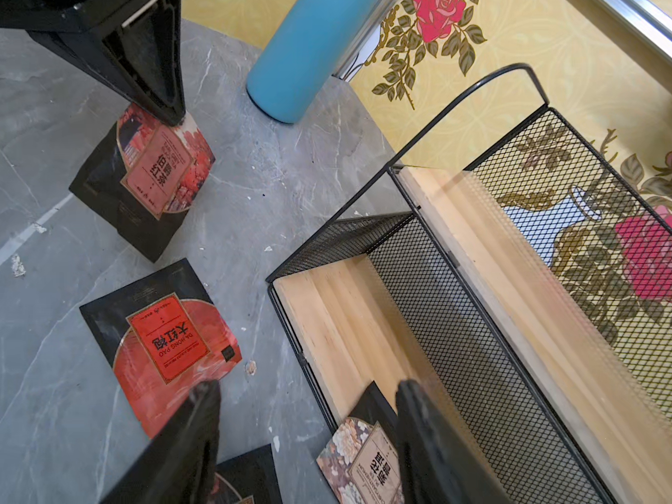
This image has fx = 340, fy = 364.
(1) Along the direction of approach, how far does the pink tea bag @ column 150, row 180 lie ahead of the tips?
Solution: 5.1 inches along the approach axis.
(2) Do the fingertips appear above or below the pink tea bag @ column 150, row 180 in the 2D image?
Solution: The fingertips appear below the pink tea bag @ column 150, row 180 in the 2D image.
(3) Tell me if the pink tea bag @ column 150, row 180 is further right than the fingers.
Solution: no
